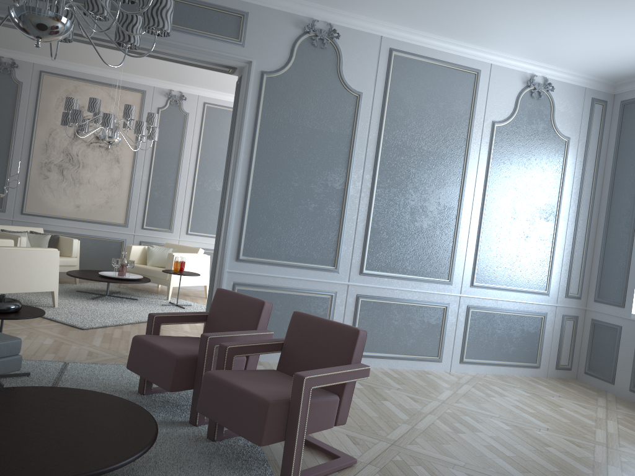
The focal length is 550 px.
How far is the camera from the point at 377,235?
445 centimetres

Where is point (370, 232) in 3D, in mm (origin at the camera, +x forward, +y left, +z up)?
(4436, -428, -30)

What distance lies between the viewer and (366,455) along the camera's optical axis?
268cm

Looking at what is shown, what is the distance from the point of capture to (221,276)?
4.11 meters

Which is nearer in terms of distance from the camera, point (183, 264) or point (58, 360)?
point (58, 360)

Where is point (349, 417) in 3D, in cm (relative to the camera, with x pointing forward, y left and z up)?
(320, -19, -110)

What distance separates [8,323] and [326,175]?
276 cm

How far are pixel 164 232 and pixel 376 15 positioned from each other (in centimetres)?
447

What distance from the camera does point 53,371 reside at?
3.28 meters

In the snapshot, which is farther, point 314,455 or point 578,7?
point 578,7

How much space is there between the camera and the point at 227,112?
7665 millimetres

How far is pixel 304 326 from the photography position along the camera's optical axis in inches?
109

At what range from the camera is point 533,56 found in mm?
4621

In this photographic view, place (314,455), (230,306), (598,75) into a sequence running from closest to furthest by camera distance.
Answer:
(314,455)
(230,306)
(598,75)

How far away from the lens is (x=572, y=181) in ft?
16.4

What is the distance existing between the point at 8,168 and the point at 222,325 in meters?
5.12

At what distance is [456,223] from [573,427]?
5.86 ft

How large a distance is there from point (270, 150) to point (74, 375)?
6.68ft

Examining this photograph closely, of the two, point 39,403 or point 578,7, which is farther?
point 578,7

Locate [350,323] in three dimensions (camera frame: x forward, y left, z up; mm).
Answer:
(4411, -261, -761)

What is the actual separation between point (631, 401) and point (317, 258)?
9.33 ft

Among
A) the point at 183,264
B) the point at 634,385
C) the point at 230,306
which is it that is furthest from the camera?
the point at 183,264

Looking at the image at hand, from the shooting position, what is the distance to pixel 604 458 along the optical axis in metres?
3.08
